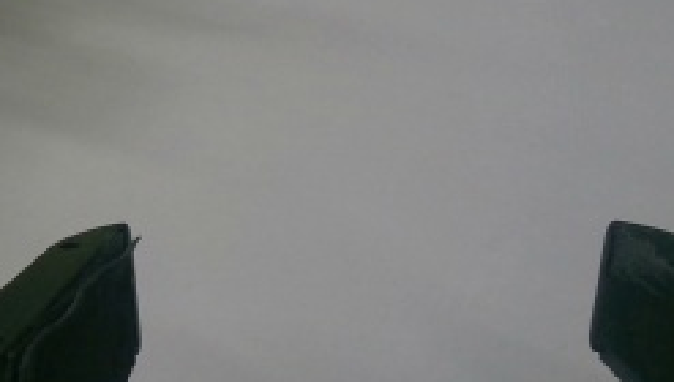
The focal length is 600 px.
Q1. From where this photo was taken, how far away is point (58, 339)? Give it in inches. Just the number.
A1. 2.6

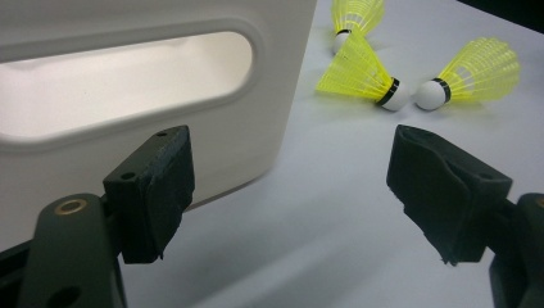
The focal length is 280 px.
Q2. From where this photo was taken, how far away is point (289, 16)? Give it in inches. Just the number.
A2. 4.2

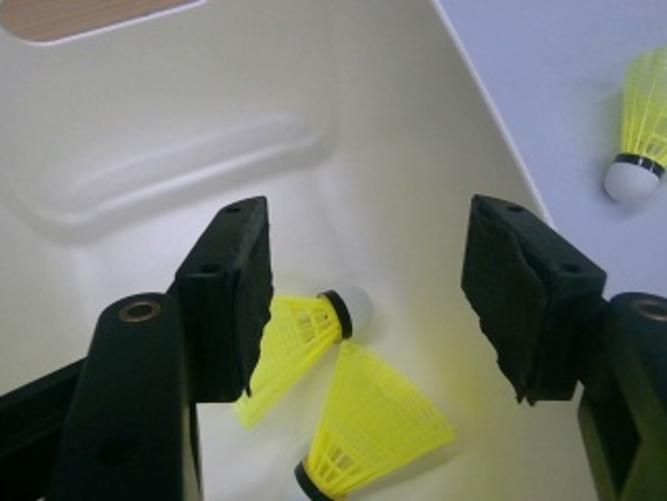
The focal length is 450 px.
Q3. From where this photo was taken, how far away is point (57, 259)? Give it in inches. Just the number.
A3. 9.6

